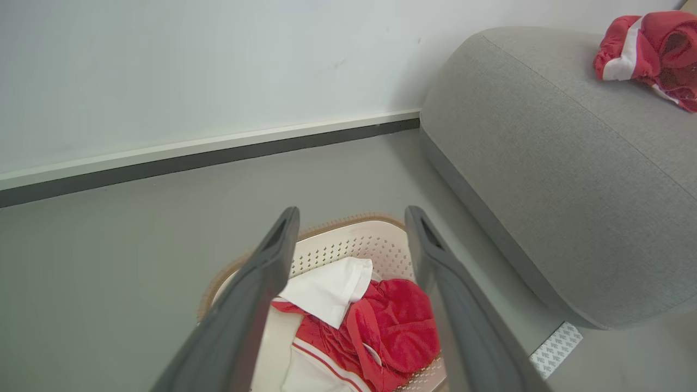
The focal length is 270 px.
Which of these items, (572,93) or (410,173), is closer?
(572,93)

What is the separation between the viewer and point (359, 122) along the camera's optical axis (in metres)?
0.704

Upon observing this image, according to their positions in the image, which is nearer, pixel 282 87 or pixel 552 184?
pixel 552 184

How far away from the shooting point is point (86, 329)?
0.371 m

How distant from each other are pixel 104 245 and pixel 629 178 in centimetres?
83.3

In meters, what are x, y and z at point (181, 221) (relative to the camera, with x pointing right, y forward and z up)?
(-0.324, 0.507, -0.025)

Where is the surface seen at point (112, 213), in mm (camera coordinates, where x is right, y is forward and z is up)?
(-444, 483, -10)

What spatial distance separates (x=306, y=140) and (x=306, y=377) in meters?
0.520

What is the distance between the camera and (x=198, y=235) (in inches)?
19.57

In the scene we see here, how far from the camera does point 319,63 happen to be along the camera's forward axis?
0.547m

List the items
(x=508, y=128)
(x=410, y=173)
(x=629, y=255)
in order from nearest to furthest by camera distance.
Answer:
(x=629, y=255)
(x=508, y=128)
(x=410, y=173)

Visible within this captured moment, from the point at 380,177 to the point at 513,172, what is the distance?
30.5 centimetres

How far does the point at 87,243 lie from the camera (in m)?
0.442

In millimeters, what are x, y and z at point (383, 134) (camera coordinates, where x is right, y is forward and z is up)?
(103, 786, 220)

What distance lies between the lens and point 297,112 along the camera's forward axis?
60.9cm

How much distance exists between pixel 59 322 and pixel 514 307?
0.793 metres

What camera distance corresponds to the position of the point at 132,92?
0.431m

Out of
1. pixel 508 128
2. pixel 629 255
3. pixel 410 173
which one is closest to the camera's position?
pixel 629 255

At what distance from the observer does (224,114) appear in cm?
53.4

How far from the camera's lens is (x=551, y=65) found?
1.432ft

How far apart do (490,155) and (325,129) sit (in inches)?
15.07

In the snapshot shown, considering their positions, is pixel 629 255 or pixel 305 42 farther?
pixel 305 42

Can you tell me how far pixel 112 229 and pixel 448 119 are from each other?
70.4 centimetres
